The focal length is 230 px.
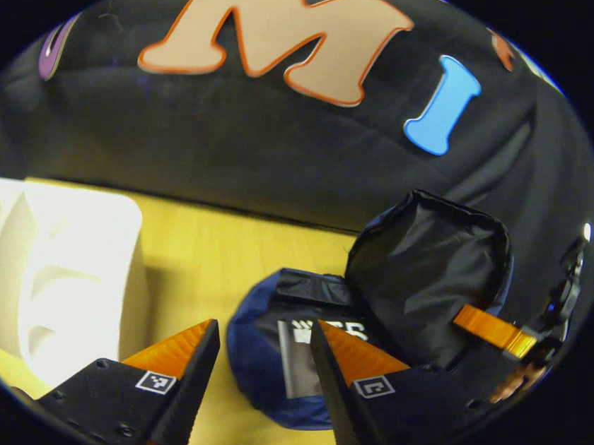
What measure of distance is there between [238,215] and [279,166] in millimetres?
190

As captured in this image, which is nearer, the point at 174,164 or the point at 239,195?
the point at 174,164

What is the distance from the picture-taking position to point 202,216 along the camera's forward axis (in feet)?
1.60

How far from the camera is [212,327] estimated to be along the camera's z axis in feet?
0.39

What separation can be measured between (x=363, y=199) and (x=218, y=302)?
0.42 meters

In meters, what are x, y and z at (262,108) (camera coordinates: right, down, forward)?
(-0.049, -0.209, 0.318)

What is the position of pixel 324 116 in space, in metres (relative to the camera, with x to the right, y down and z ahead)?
(0.053, -0.209, 0.352)

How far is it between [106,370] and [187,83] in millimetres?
383

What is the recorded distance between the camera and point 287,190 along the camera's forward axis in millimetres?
473

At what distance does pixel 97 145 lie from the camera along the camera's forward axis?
11.67 inches

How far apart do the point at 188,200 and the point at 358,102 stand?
432mm

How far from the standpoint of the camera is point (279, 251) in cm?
50.8

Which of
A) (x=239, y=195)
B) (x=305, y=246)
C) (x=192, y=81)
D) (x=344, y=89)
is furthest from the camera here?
(x=305, y=246)

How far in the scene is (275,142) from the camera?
0.38 m

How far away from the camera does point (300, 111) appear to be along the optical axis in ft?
1.11

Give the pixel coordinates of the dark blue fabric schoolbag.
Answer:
[271,376]

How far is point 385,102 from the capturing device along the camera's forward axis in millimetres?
344

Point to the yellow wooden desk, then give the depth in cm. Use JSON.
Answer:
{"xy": [215, 256], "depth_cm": 42.0}

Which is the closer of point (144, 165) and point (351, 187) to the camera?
point (144, 165)
